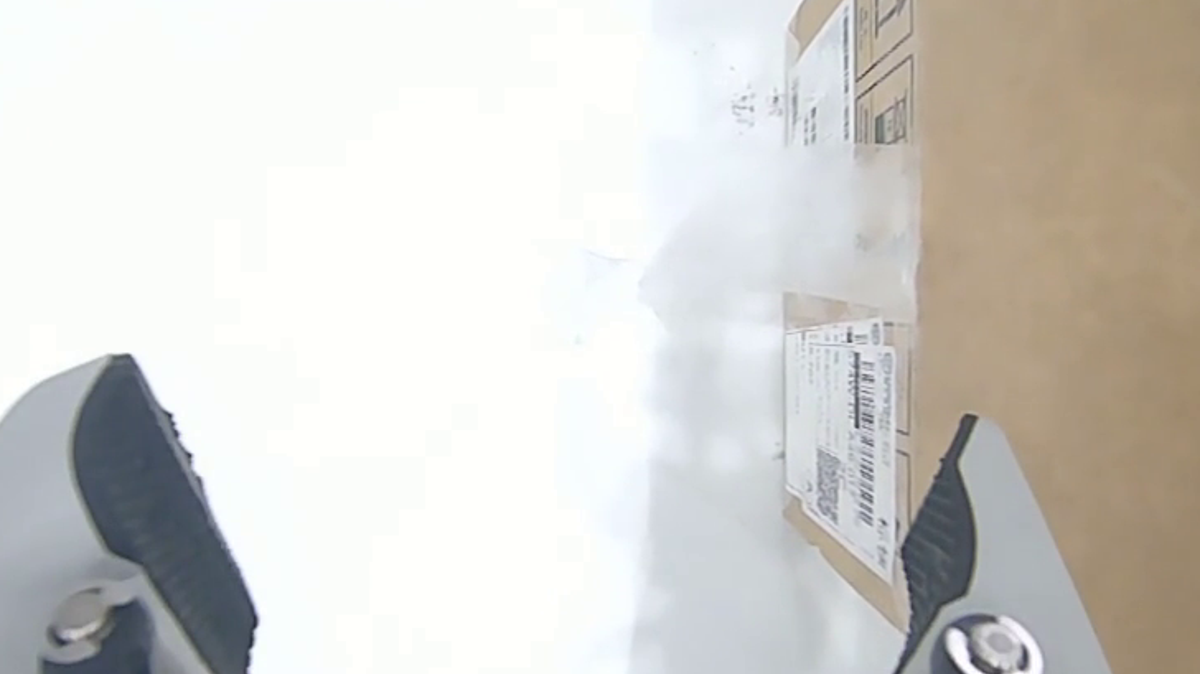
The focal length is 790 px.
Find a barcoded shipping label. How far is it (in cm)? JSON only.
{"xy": [843, 379], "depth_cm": 29.0}
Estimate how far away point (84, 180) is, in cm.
38.8
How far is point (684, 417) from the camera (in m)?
0.388
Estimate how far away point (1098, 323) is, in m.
0.166
